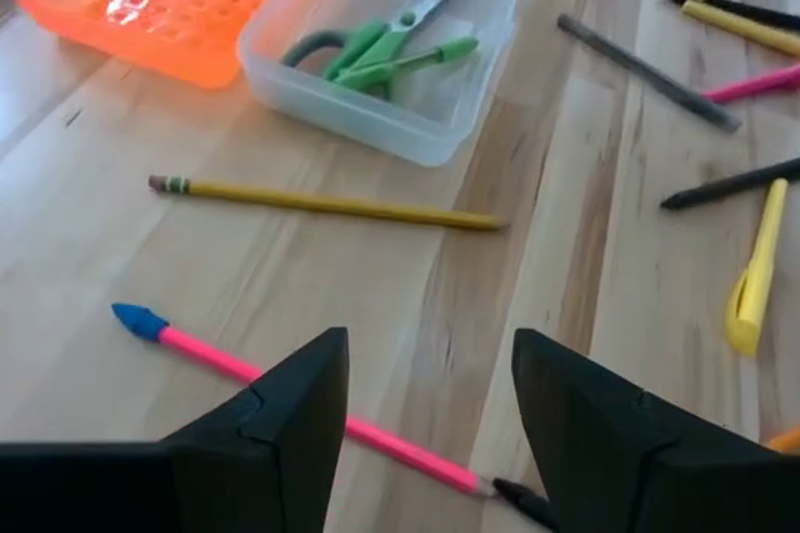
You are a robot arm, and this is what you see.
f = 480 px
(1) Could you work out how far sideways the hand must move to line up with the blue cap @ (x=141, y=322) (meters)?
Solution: Left 0.118 m.
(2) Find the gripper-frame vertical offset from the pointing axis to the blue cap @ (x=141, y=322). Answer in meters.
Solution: Down 0.034 m.
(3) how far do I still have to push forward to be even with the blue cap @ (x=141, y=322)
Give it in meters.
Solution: Approx. 0.086 m.
